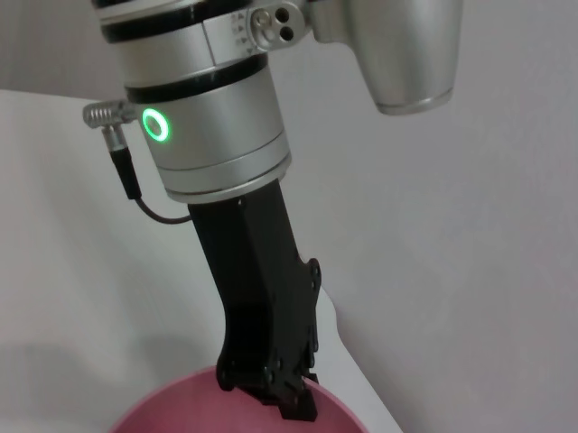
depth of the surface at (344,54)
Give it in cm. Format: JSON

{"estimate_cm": 58.8}

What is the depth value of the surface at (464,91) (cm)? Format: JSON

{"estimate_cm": 48.5}

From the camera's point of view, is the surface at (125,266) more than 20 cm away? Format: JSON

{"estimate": true}

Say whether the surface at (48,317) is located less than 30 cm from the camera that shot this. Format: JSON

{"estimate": false}

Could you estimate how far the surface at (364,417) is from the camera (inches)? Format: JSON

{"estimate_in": 20.0}

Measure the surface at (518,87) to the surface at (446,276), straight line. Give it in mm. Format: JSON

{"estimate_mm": 178}

